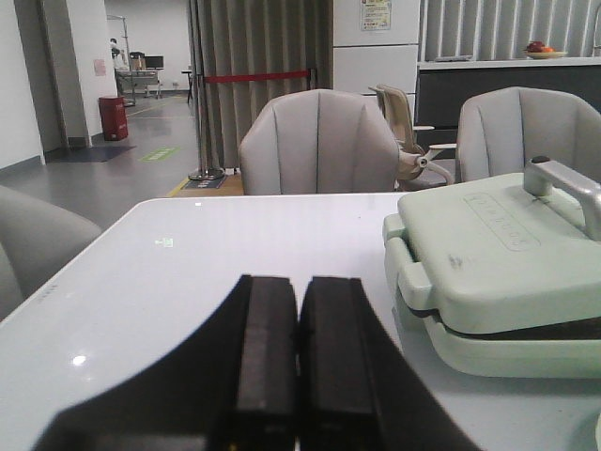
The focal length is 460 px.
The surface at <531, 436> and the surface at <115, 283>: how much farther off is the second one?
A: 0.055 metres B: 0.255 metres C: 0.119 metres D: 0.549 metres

B

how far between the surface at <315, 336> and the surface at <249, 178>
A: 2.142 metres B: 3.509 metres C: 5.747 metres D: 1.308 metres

D

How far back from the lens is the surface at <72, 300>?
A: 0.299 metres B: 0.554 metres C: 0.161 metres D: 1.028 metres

B

